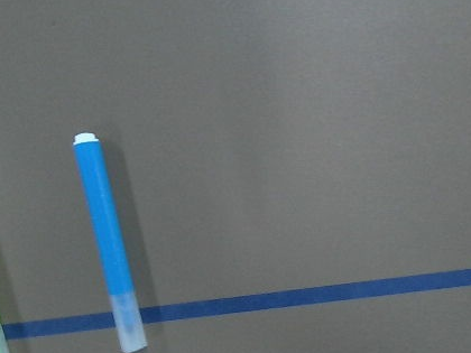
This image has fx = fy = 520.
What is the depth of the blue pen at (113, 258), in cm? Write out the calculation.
Actual span ≈ 13.6 cm
Edge pixels: (84, 132), (135, 349)
Apparent span = sqrt((135 - 84)^2 + (349 - 132)^2) = 223 px
Distance from the camera = focal length * actual span / apparent span = 520 * 13.6 / 223 = 31.7 cm
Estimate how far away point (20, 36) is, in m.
0.33
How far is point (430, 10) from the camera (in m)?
0.31
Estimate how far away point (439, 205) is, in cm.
31.0
